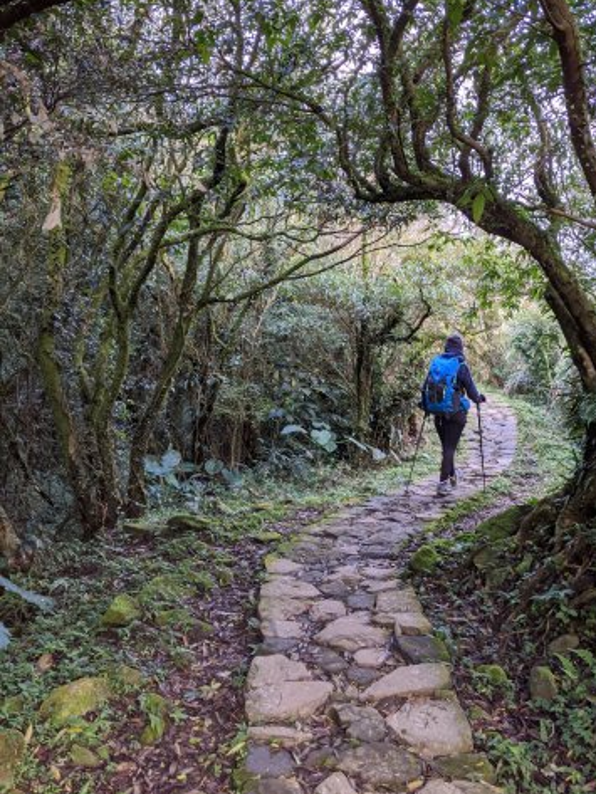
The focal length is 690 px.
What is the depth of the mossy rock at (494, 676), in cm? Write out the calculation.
Endpoints: (474, 668), (510, 685)
Actual size: about 21.7 cm
Apparent size = sqrt((510 - 474)^2 + (685 - 668)^2) = 40 px
Depth = focal length * actual size / apparent size = 690 * 21.7 / 40 = 374.3 cm
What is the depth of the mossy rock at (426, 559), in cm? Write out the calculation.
Endpoints: (409, 560), (440, 560)
Actual size: about 23.9 cm
Apparent size = 440 - 409 = 31 px
Depth = focal length * actual size / apparent size = 690 * 23.9 / 31 = 532.0 cm
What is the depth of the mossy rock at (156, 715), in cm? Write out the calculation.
Endpoints: (151, 692), (151, 744)
Actual size: about 24.8 cm
Apparent size = 744 - 692 = 52 px
Depth = focal length * actual size / apparent size = 690 * 24.8 / 52 = 329.1 cm
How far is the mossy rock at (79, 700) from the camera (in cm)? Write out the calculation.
Endpoints: (40, 714), (110, 685)
Actual size: about 35.2 cm
Apparent size = sqrt((110 - 40)^2 + (714 - 685)^2) = 76 px
Depth = focal length * actual size / apparent size = 690 * 35.2 / 76 = 319.6 cm
